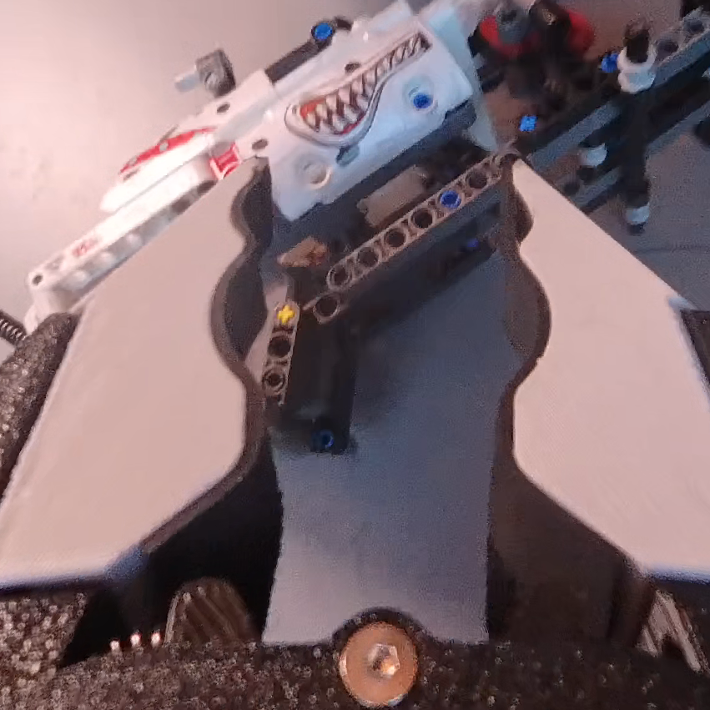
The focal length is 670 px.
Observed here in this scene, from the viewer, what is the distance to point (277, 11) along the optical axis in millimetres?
267

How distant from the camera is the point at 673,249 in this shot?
0.666 ft

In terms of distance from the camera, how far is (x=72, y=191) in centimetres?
26.9

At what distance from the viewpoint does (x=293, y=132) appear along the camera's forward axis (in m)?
0.159

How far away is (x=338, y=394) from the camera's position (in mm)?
175

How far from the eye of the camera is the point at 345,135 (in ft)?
0.511

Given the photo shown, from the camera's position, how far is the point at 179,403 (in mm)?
83
